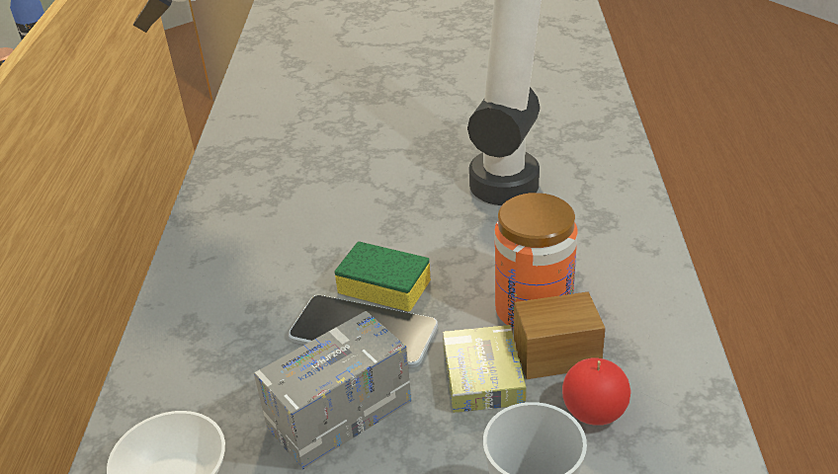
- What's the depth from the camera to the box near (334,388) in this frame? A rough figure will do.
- About 32 inches
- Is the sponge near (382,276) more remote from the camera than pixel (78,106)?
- No
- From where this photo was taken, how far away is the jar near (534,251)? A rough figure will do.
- About 35 inches
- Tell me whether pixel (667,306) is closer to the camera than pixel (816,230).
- Yes
